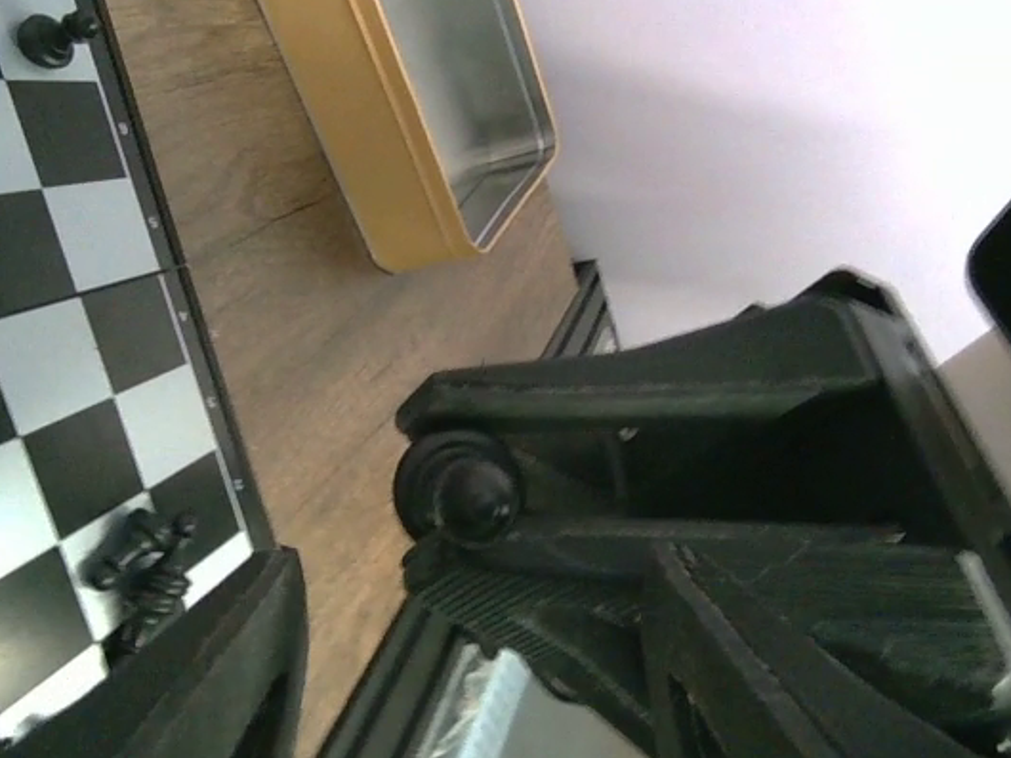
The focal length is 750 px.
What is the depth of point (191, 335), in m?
0.260
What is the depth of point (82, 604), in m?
0.210
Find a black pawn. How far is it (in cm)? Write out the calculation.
Position in the image: (46, 39)
Edge pixels: (18, 42), (90, 38)
Size in pixels = sqrt((90 - 18)^2 + (42 - 38)^2) = 72 px
True size ≈ 2.1 cm
Distance = focal length * true size / size in pixels = 750 * 2.1 / 72 = 21.9 cm
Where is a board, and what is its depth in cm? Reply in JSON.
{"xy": [37, 386], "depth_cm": 20.7}
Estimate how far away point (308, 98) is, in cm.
35.8
